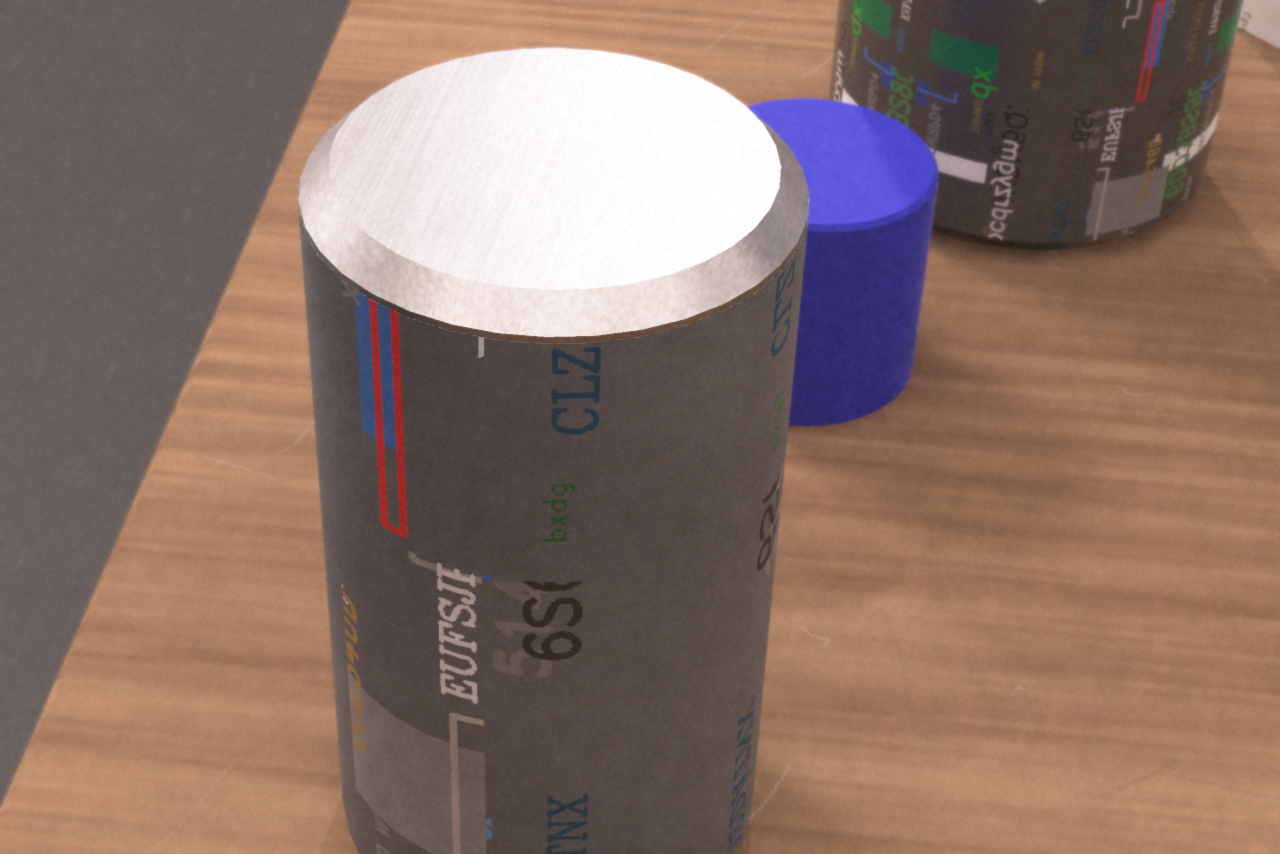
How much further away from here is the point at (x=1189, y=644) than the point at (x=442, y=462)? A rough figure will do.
The point at (x=1189, y=644) is farther by 5 in.
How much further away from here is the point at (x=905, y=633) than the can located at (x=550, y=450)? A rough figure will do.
The point at (x=905, y=633) is farther by 5 in.
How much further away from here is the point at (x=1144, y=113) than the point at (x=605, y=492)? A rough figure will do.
The point at (x=1144, y=113) is farther by 7 in.
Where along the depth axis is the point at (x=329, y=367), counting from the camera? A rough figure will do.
The camera is 11 in from the point at (x=329, y=367).
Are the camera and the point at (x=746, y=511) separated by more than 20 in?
No
